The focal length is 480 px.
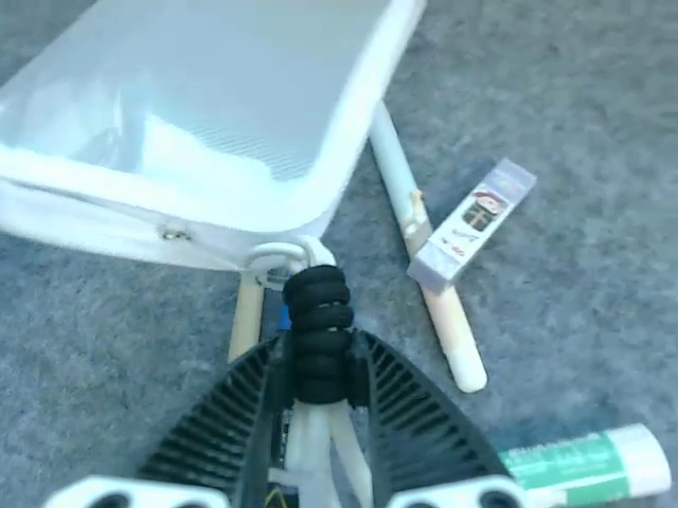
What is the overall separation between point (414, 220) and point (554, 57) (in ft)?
0.35

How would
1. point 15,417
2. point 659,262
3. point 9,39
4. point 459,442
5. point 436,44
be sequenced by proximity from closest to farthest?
point 459,442 < point 659,262 < point 15,417 < point 436,44 < point 9,39

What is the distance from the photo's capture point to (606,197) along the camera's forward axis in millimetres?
189

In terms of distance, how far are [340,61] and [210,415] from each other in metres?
0.18

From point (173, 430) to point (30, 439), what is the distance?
0.517 feet

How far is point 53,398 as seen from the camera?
20.4 centimetres

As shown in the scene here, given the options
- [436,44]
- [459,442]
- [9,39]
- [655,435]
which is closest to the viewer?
[459,442]

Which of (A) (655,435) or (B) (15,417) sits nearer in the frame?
(A) (655,435)

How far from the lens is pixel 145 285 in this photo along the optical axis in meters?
0.22

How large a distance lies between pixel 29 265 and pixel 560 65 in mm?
268

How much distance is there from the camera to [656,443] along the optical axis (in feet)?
0.46

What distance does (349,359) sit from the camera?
0.12 m

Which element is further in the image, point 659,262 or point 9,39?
point 9,39

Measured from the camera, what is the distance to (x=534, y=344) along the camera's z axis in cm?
17.3

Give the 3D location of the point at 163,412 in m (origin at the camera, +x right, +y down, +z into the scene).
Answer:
(-0.075, 0.063, 0.191)

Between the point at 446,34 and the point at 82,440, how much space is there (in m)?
0.24

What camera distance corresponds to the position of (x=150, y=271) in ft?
0.71

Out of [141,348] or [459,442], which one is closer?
[459,442]

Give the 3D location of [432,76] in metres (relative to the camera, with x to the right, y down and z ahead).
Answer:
(0.039, -0.085, 0.229)

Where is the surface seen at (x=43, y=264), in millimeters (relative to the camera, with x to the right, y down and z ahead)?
(-149, 5, 232)

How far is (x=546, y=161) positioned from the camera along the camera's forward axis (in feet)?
0.66

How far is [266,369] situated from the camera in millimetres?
110

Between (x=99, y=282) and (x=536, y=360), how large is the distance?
7.52 inches
